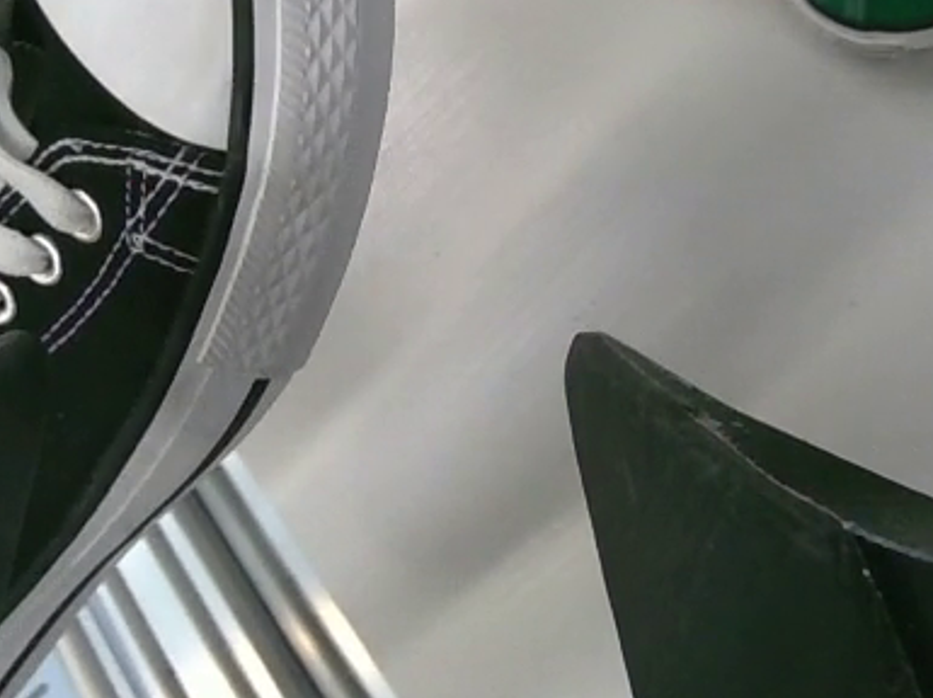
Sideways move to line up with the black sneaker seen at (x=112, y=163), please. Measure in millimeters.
Roughly 33mm left for the black sneaker seen at (x=112, y=163).
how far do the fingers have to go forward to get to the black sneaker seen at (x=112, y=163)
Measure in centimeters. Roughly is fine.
That'd be 3cm.
